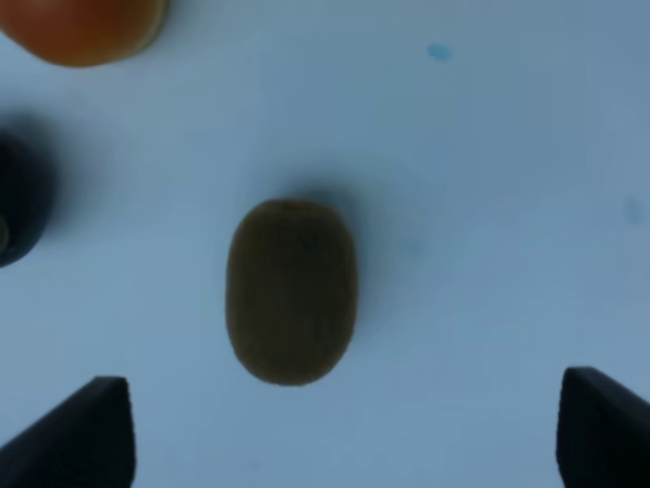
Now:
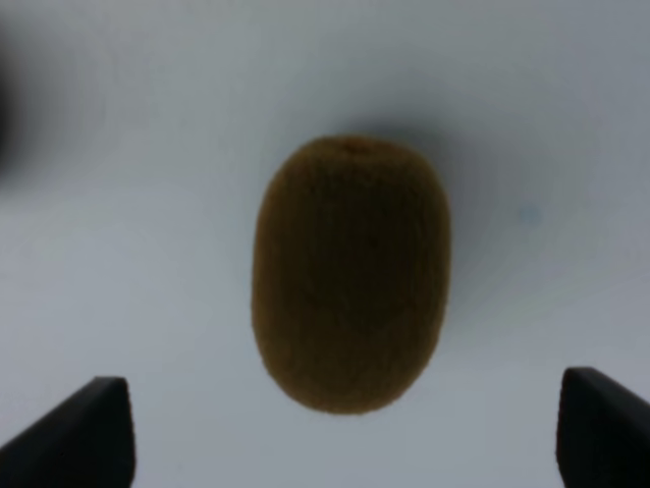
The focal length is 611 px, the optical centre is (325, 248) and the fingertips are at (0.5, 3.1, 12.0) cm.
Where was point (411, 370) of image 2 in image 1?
[334, 353]
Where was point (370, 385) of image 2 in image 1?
[305, 363]
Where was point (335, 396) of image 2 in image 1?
[281, 371]
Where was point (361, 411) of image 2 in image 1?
[300, 382]
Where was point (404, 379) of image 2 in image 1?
[330, 360]
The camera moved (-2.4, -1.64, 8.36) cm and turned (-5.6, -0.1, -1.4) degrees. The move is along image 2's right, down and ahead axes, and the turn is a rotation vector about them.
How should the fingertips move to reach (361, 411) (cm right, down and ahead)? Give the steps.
Same point in image 1: (300, 382)
Lens distortion: small
Without the rotation = (300, 382) rotated by (5.6, 0.1, 1.4) degrees = (299, 320)
Parallax in y = 320 - 411 = -91 px
Pixels from centre = 320 - 248 = 72 px
Depth = (focal length × move down - pixels from centre × move ahead) / parallax = (611 × (-1.64) - 72 × 8.36) / (-91) = (-1002.04 - 601.92) / (-91) = -1603.96 / (-91) = 17.6 cm
Right of the camera = (x - centre x) × depth / focal length = (361 - 325) × 17.6 / 611 = 1.0 cm
Down from the camera = (y - centre y) × depth / focal length = (411 - 248) × 17.6 / 611 = 4.7 cm
From the fingertips = (right, down, depth) - fingertips = (1.0, 4.7, 17.6) - (0.5, 3.1, 12.0) = (0.5, 1.6, 5.6) cm
Would closing now pinch that exact spot? no
